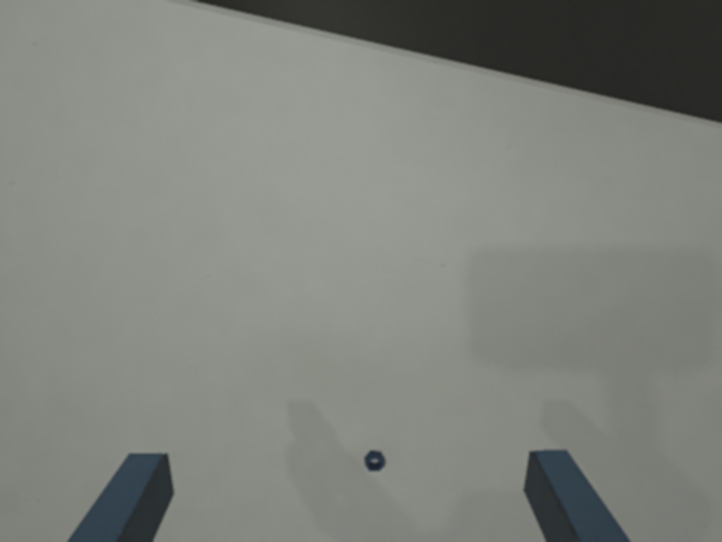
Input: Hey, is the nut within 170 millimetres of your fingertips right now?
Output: Yes.
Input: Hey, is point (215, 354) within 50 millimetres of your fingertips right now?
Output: No.
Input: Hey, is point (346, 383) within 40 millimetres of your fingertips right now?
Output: No.
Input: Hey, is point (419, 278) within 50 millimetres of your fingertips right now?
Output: No.
